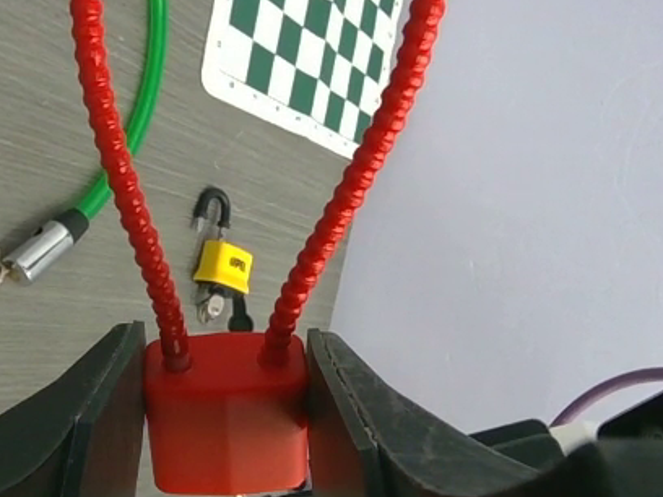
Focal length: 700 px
From the camera's point of view, is the spot at <400, 112> or the spot at <632, 213> farther away?

the spot at <632, 213>

please estimate depth for the spot at <522, 453>

About 0.232 m from the camera.

In this picture, how far from the camera is the spot at <600, 56>?

Around 0.782 m.

How far away from the viewer does the spot at <447, 364> sit?

The depth is 0.798 m.

What's the distance to the spot at <160, 60> from the camera position?

Approximately 0.472 m.

